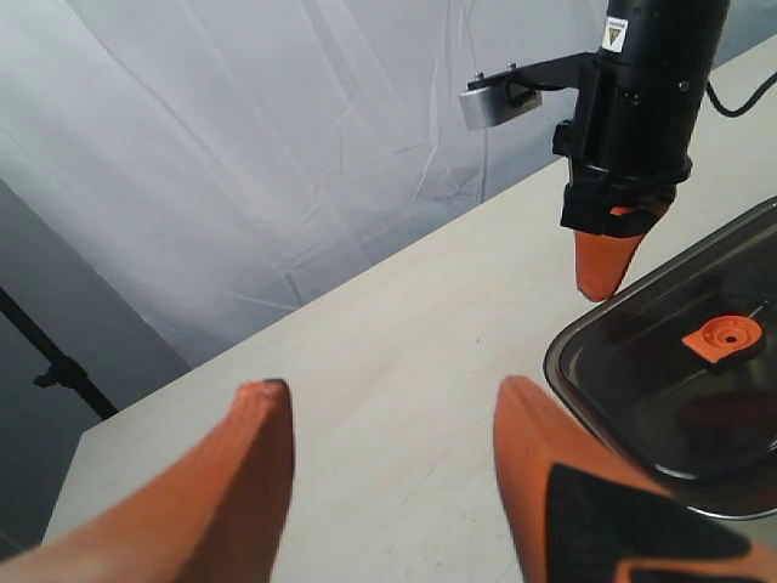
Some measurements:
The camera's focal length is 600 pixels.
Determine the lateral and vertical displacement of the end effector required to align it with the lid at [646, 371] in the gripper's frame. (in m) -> To line the gripper up with the lid at [646, 371] in its own frame, it should move 0.162 m right and 0.126 m down.
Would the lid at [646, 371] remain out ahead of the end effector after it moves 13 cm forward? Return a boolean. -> True
